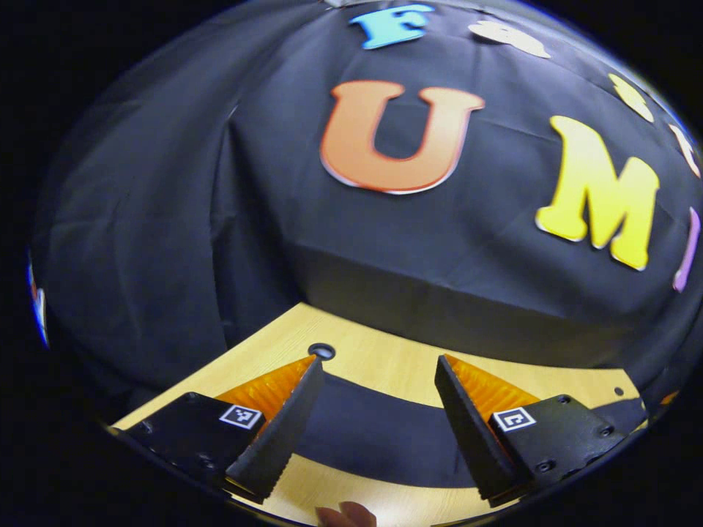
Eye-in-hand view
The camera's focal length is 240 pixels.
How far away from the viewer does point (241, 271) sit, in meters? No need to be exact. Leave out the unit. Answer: 0.58
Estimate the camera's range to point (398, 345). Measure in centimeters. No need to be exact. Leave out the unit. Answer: 46
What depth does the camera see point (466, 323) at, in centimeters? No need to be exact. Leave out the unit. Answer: 40
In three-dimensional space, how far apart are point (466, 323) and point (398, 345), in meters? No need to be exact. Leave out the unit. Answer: 0.15
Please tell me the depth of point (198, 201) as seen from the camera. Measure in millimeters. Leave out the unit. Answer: 482
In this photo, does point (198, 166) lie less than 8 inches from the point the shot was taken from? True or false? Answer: false
